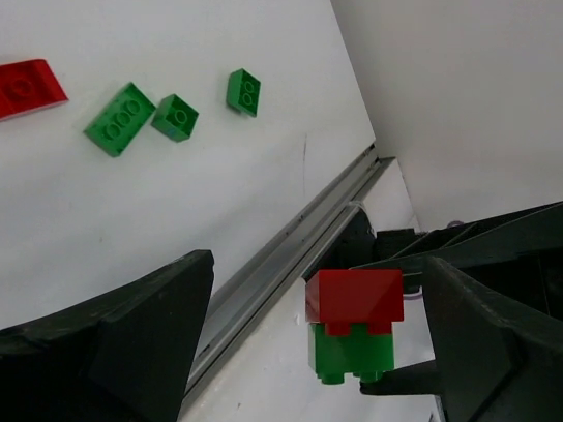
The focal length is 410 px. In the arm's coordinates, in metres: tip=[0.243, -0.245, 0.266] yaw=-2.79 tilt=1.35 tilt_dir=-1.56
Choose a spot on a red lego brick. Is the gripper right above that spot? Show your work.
Red lego brick: at (31, 88)
Spot straight below the gripper: (28, 291)
Gap right in the image ≈ -0.034 m
Gap up in the image ≈ 0.137 m
Image right, in the arm's axes = (cos(yaw), sin(yaw)) = (cos(-2.79), sin(-2.79)) = (-0.939, -0.344)
Image up, in the arm's axes = (-sin(yaw), cos(yaw)) = (0.344, -0.939)
Move = gap right · image right + gap up · image up = -0.034 · (-0.939, -0.344) + 0.137 · (0.344, -0.939) = (0.079, -0.117) m
Goal = tip + move = (0.243, -0.245) + (0.079, -0.117) = (0.322, -0.362) m
Length of the move = √(0.079² + (-0.117)²) = 0.141 m
Lined up (within 0.02 m)? 0.141 ≥ 0.02, so no
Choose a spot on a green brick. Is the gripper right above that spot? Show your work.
Green brick: at (120, 120)
Spot straight below the gripper: (28, 291)
Gap right in the image ≈ 0.037 m
Gap up in the image ≈ 0.149 m
Image right, in the arm's axes = (cos(yaw), sin(yaw)) = (cos(-2.79), sin(-2.79)) = (-0.939, -0.344)
Image up, in the arm's axes = (-sin(yaw), cos(yaw)) = (0.344, -0.939)
Move = gap right · image right + gap up · image up = 0.037 · (-0.939, -0.344) + 0.149 · (0.344, -0.939) = (0.017, -0.153) m
Goal = tip + move = (0.243, -0.245) + (0.017, -0.153) = (0.260, -0.398) m
Length of the move = √(0.017² + (-0.153)²) = 0.154 m
Lined up (within 0.02 m)? 0.154 ≥ 0.02, so no
